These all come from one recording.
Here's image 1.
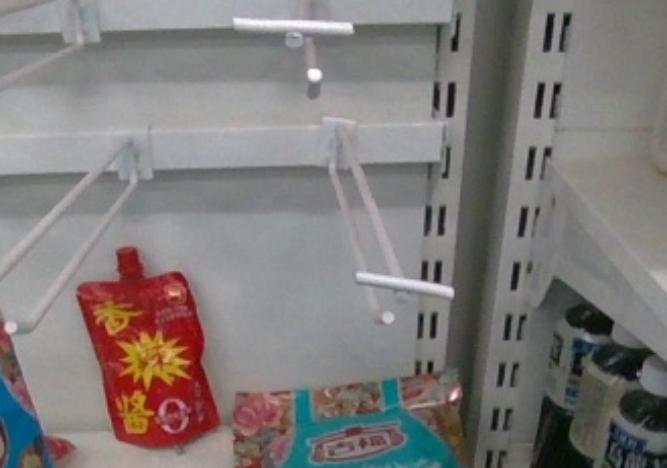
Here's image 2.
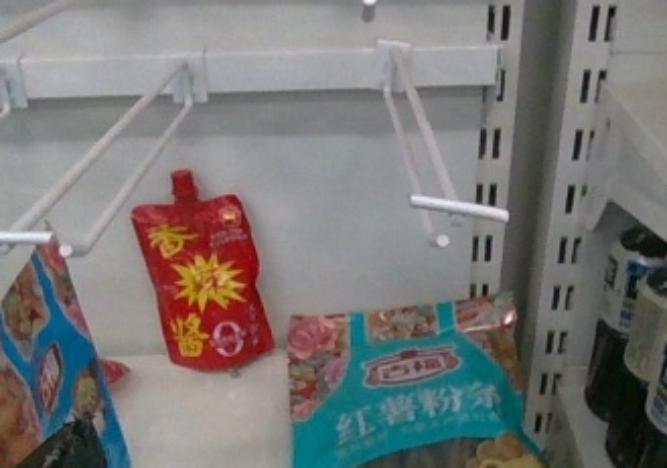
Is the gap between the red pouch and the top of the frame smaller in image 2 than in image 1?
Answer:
Yes
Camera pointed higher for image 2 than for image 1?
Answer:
No
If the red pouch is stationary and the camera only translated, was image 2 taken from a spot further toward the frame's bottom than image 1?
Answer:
Yes
